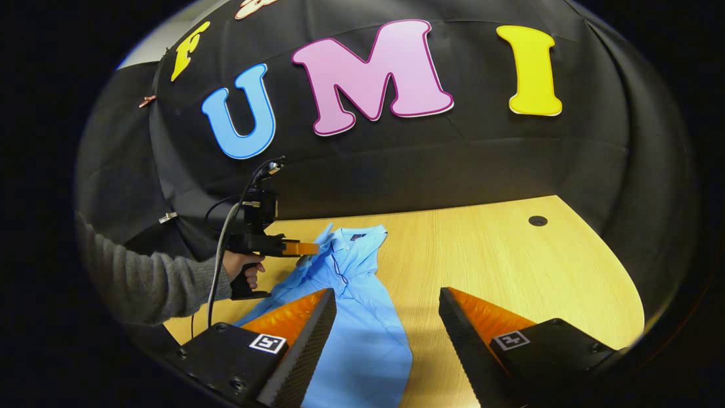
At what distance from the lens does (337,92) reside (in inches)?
17.85

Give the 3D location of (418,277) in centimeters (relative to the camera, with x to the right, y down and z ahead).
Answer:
(10.7, 16.6, 38.2)

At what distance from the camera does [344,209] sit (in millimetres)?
708

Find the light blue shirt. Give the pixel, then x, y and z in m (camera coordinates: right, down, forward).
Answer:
(357, 325), at (-0.015, 0.239, 0.309)

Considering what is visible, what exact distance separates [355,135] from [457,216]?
0.375 m

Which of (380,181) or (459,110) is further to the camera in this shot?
(380,181)

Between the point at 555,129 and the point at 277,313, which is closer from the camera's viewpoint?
the point at 277,313

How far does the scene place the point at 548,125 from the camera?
33.7cm

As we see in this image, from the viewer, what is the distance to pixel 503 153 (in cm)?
43.7

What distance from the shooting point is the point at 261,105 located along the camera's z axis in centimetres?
50.9

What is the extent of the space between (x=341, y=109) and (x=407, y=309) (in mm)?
519

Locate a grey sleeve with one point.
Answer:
(153, 286)

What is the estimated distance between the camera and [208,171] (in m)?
0.695

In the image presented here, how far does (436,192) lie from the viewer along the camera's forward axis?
22.55 inches

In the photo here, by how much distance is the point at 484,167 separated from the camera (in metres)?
0.480

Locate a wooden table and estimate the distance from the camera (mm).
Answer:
(521, 266), 299 mm

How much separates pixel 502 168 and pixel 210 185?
1.072 metres

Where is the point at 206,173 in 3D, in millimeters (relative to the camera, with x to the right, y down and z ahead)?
(-668, -141, 704)

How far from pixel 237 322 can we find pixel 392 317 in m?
0.366

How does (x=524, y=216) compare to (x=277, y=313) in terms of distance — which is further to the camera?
(x=524, y=216)
